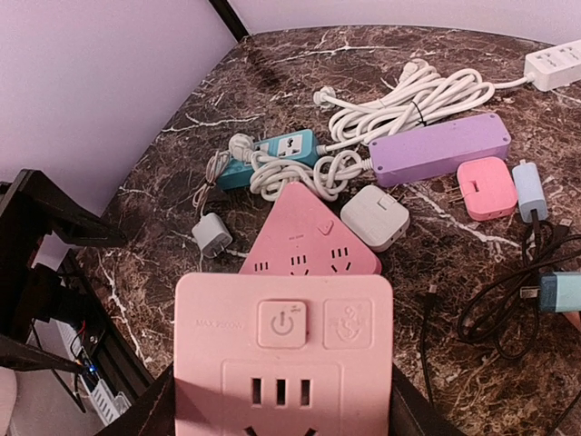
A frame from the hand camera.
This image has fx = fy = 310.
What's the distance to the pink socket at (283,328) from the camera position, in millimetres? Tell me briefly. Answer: Looks like 75 millimetres.
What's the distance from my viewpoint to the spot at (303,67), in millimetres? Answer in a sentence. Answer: Its depth is about 529 millimetres.
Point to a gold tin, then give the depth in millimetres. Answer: This photo doesn't show any gold tin.
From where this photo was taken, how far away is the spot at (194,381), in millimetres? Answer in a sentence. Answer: It's roughly 73 millimetres from the lens.
